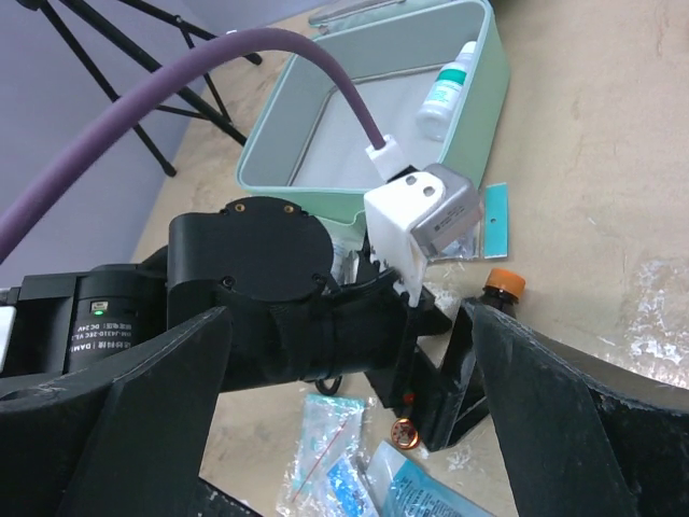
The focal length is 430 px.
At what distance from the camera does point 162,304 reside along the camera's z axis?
21.4cm

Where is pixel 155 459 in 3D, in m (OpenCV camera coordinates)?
(-0.044, 0.044, 0.094)

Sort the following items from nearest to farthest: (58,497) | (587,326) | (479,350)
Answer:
(58,497)
(479,350)
(587,326)

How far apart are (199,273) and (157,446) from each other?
0.076 m

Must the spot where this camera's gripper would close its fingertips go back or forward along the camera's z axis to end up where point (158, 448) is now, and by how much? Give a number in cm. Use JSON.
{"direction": "back", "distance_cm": 5.4}

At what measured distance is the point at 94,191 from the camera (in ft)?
2.326

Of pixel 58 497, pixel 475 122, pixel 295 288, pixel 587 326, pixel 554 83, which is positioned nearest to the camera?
pixel 58 497

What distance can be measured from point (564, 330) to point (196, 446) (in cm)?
29.5

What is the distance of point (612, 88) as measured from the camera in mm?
376

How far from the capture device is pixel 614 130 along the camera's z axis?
36.2cm

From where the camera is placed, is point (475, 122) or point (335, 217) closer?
point (475, 122)

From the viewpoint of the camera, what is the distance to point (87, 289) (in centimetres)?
20.0

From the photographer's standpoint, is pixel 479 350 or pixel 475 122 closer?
pixel 479 350

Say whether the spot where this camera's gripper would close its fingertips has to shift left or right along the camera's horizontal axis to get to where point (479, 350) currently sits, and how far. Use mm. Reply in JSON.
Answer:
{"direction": "right", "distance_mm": 44}

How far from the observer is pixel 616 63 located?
383mm

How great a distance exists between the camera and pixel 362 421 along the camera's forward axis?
0.387 metres

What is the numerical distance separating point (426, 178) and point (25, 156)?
677mm

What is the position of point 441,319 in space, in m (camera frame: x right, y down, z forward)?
(0.077, 0.047, 0.368)

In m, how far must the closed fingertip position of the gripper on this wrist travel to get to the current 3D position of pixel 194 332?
0.053

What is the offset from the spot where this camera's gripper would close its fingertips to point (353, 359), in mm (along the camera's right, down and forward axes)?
(2, 36, 92)

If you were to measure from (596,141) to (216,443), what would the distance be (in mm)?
489

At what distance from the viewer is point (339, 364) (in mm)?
239

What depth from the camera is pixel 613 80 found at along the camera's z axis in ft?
1.241

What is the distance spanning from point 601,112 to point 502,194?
110 millimetres

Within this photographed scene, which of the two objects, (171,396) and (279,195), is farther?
(279,195)

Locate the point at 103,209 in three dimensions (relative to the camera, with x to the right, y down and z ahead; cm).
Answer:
(-43.0, -9.6, 72.4)

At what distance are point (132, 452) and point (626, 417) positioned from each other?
0.297 feet
